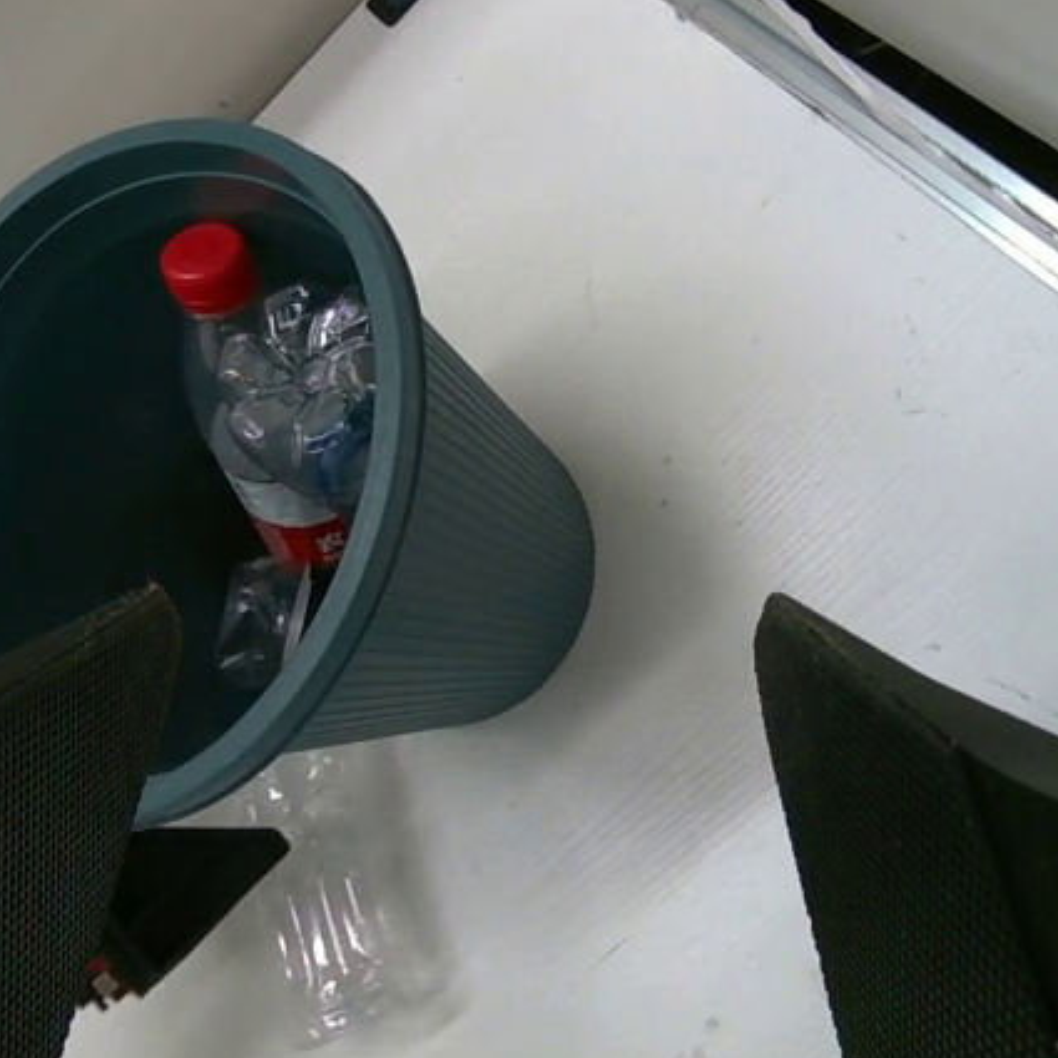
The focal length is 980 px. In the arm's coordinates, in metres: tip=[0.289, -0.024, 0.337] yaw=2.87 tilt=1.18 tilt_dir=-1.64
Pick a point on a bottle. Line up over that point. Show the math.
Bottle: at (207, 262)
Spot straight below the gripper: (798, 708)
Offset right in the picture ≈ -0.157 m
Offset up in the picture ≈ 0.144 m
Picture right, in the arm's axes = (cos(yaw), sin(yaw)) = (cos(2.87), sin(2.87)) = (-0.963, 0.268)
Picture up, in the arm's axes = (-sin(yaw), cos(yaw)) = (-0.268, -0.963)
Move = offset right × picture right + offset up × picture up = -0.157 × (-0.963, 0.268) + 0.144 × (-0.268, -0.963) = (0.113, -0.181) m
Goal = tip + move = (0.289, -0.024) + (0.113, -0.181) = (0.402, -0.205) m
Length of the move = √(0.113² + (-0.181)²) = 0.213 m
Lined up already (within 0.02 m)? 0.213 ≥ 0.02, so no
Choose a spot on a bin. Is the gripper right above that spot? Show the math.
Bin: at (41, 481)
Spot straight below the gripper: (798, 708)
Offset right in the picture ≈ -0.267 m
Offset up in the picture ≈ 0.084 m
Picture right, in the arm's axes = (cos(yaw), sin(yaw)) = (cos(2.87), sin(2.87)) = (-0.963, 0.268)
Picture up, in the arm's axes = (-sin(yaw), cos(yaw)) = (-0.268, -0.963)
Move = offset right × picture right + offset up × picture up = -0.267 × (-0.963, 0.268) + 0.084 × (-0.268, -0.963) = (0.235, -0.152) m
Goal = tip + move = (0.289, -0.024) + (0.235, -0.152) = (0.524, -0.176) m
Length of the move = √(0.235² + (-0.152)²) = 0.280 m
Lined up (within 0.02 m)? 0.280 ≥ 0.02, so no
